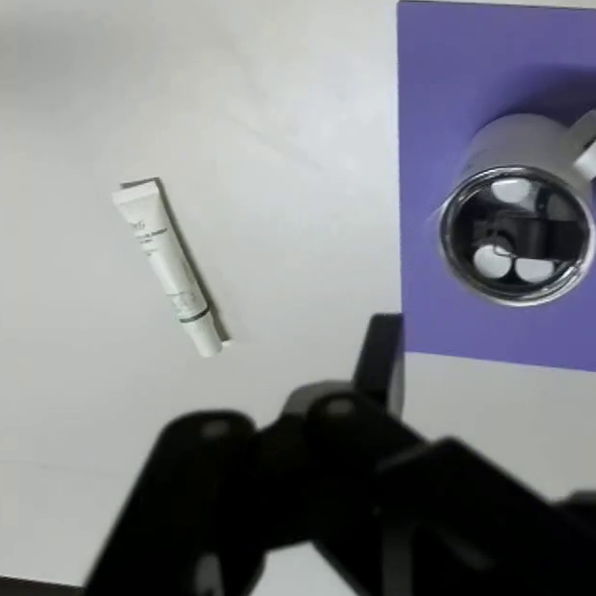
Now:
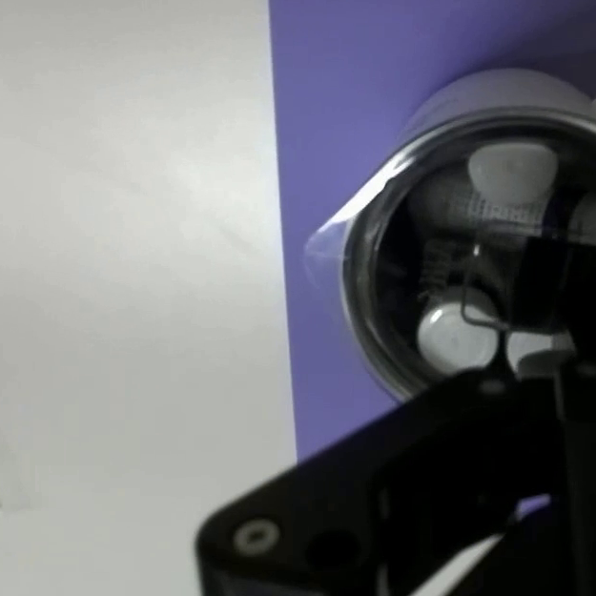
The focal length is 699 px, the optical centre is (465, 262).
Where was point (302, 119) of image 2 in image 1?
[412, 134]
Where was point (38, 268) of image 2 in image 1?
[264, 208]
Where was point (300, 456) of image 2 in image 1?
[403, 318]
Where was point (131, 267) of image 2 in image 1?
[314, 210]
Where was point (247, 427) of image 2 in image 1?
[374, 301]
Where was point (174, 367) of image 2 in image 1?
[335, 265]
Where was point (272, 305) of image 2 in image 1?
[391, 233]
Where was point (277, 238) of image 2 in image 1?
[395, 197]
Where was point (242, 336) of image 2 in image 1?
[374, 249]
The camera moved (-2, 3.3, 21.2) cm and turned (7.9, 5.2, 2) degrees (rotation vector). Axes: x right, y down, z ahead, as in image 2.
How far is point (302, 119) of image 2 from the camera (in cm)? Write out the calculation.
Match in image 1: (412, 134)
Lens distortion: small
Corrected for the turn = (412, 134) rotated by (-7.9, -5.2, -2) degrees = (346, 234)
Disparity in y = 234 - 119 = 115 px
Pixels from centre = 234 - 262 = -28 px
Depth = (focal length × move down - pixels from centre × move ahead) / disparity = (699 × 3.3 - (-28) × 21.2) / 115 = (2306.7 - (-593.6)) / 115 = 2900.3 / 115 = 25.2 cm
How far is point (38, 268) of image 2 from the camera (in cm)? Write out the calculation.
Match in image 1: (264, 208)
Lens distortion: small
Corrected for the turn = (264, 208) rotated by (-7.9, -5.2, -2) degrees = (193, 313)
Disparity in x = 193 - 38 = 155 px
Pixels from centre = 193 - 465 = -272 px
Depth = (focal length × move right - pixels from centre × move ahead) / disparity = (699 × (-2) - (-272) × 21.2) / 155 = (-1398 - (-5766.4)) / 155 = 4368.4 / 155 = 28.2 cm
